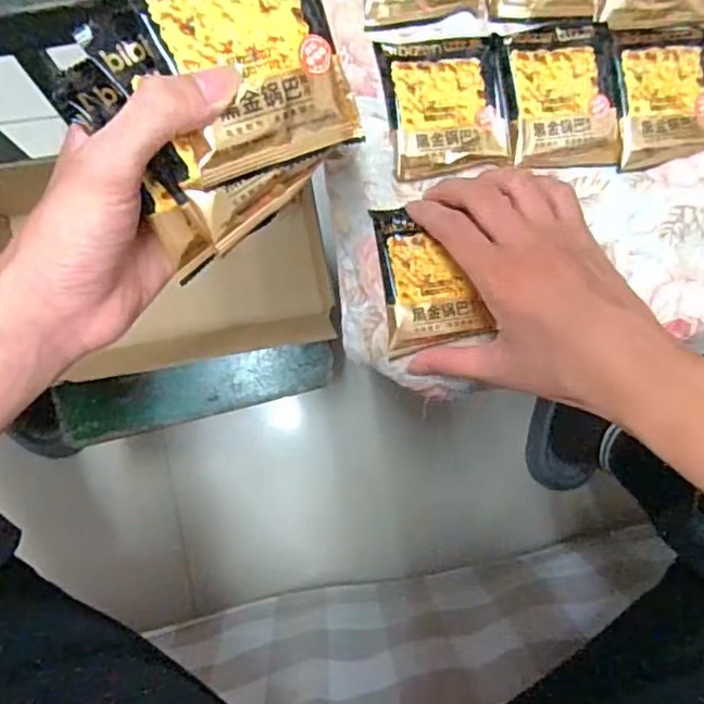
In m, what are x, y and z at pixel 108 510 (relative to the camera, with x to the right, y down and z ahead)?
(-0.314, 0.205, 0.840)

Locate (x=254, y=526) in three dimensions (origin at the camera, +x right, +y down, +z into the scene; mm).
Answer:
(-132, 238, 873)

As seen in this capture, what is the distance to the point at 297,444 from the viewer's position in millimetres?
882

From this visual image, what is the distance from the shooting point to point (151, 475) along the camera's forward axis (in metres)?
0.852

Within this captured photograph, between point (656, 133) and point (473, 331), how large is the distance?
18.3cm

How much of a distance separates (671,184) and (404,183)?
187 mm

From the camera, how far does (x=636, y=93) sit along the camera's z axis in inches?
15.83

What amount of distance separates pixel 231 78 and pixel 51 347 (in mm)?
134

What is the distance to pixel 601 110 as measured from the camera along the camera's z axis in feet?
1.318

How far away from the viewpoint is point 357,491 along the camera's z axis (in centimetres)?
87.9

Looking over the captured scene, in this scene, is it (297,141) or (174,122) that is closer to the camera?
(174,122)

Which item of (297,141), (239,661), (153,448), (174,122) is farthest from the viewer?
(153,448)

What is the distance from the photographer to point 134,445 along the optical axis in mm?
846

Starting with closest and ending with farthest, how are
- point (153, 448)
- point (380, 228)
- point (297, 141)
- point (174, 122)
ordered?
point (174, 122) → point (297, 141) → point (380, 228) → point (153, 448)

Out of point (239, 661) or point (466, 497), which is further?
point (466, 497)

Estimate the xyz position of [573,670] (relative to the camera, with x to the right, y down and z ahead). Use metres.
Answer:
(0.161, 0.232, 0.450)

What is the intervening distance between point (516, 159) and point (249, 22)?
0.205 metres

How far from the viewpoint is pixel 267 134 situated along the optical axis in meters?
0.265

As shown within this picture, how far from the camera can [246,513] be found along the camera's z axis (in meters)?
0.873

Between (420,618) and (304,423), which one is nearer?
(420,618)

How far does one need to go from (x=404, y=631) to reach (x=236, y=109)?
558mm

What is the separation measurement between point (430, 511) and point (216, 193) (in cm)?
69.9

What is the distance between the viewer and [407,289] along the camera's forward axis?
0.387 m
